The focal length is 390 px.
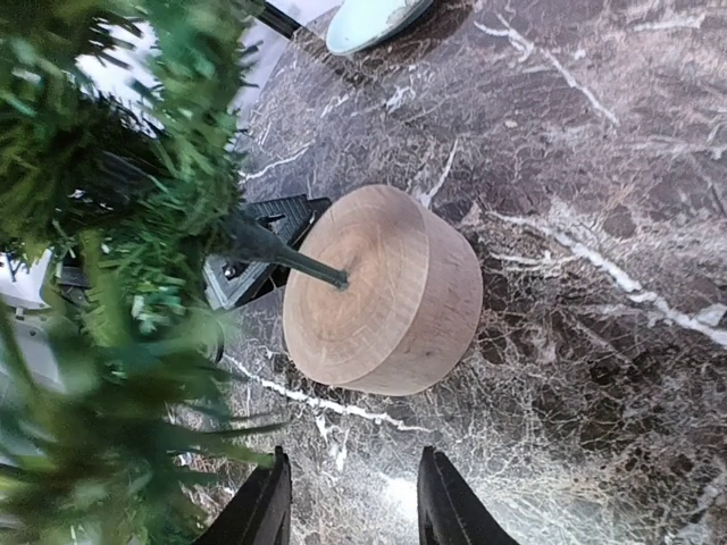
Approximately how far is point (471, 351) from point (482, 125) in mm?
141

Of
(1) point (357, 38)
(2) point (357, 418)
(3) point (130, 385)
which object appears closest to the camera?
(3) point (130, 385)

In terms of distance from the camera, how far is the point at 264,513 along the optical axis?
2.69 inches

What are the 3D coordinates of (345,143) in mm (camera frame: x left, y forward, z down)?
(7, 342, -118)

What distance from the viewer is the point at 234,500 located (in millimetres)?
69

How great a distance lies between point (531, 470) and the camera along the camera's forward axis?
0.467 feet

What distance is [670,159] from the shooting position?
132mm

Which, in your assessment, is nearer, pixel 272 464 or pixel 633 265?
pixel 272 464

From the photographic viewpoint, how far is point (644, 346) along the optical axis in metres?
0.124

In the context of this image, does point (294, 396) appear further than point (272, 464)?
Yes

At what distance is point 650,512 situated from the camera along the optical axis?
9.8 centimetres

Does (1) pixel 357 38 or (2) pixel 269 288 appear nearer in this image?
(2) pixel 269 288

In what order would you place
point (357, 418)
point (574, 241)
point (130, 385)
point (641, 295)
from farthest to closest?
point (357, 418) → point (574, 241) → point (641, 295) → point (130, 385)

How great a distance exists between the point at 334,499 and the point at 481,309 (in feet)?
0.484

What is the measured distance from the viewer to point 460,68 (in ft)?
0.849

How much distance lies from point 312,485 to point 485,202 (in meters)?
0.210

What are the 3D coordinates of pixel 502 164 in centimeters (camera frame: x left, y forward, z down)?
(-8.6, 20.7, -6.3)

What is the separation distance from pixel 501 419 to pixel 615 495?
0.211ft

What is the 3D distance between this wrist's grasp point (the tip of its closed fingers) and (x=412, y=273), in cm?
9.3

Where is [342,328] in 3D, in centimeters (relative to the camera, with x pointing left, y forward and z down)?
(0.5, 18.8, 2.7)

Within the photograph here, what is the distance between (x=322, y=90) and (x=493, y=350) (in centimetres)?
37.1

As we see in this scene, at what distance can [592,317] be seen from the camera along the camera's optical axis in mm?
146

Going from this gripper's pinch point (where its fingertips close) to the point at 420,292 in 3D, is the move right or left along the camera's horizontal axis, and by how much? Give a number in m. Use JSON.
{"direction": "right", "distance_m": 0.028}

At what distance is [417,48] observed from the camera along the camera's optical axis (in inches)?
12.16

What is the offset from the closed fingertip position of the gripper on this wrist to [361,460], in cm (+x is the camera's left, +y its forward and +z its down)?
(-0.5, 11.9, 5.9)

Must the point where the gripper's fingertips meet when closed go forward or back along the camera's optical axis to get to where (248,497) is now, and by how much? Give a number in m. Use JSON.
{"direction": "back", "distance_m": 0.024}

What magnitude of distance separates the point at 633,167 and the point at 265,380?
0.990 ft
